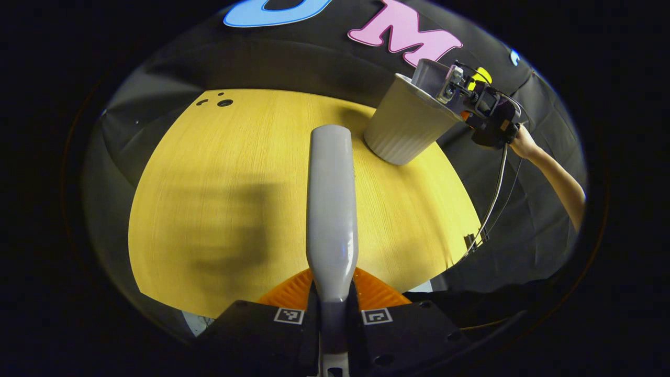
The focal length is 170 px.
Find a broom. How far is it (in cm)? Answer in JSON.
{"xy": [331, 199], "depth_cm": 11.1}
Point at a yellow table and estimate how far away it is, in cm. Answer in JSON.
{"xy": [235, 183], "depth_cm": 28.2}
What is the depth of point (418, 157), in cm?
57.0
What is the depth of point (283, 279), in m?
0.23
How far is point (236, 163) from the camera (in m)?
0.30
